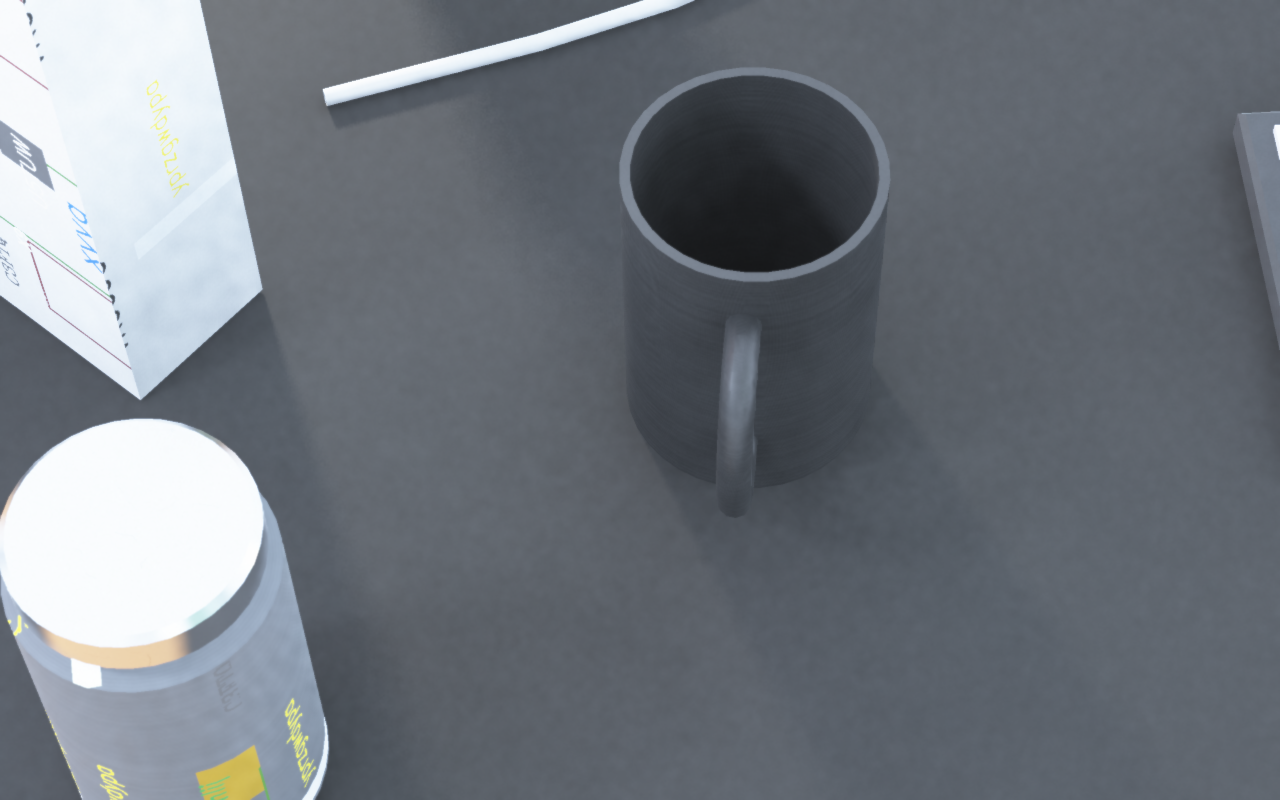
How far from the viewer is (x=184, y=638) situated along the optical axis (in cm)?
67.8

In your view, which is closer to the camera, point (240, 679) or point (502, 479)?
point (240, 679)

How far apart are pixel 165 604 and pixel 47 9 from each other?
6.35 inches

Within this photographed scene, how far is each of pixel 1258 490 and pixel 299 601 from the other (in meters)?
0.288

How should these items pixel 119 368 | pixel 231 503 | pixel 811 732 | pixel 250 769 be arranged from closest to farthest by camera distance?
pixel 231 503
pixel 250 769
pixel 811 732
pixel 119 368

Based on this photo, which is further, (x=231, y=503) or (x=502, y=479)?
(x=502, y=479)

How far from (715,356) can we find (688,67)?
177mm

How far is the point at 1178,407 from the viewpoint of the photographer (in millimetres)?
862

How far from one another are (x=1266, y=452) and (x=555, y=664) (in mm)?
225

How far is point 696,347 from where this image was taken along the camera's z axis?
79.2 centimetres

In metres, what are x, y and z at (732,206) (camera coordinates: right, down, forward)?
(0.028, -0.058, 0.849)

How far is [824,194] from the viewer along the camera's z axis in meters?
0.832

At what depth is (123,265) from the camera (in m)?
0.819

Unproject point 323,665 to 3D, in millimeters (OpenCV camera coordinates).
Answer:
(-92, 77, 817)

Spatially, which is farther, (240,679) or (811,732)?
(811,732)

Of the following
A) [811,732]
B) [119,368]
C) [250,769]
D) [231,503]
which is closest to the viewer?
[231,503]

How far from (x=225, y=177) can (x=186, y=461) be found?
16.0 cm

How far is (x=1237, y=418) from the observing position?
2.819ft

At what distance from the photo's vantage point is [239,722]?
0.718m

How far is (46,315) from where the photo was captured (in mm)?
874

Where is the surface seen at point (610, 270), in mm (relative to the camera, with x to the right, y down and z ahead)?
(-9, -41, 893)

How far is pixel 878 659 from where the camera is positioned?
816 mm
